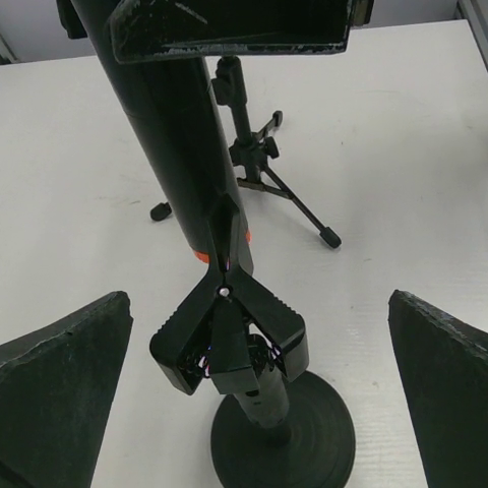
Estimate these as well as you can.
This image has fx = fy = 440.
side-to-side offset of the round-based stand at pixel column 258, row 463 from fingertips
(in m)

0.003 metres left

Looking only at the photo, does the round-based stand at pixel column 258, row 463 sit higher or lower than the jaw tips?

lower

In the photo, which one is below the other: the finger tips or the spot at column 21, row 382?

the spot at column 21, row 382

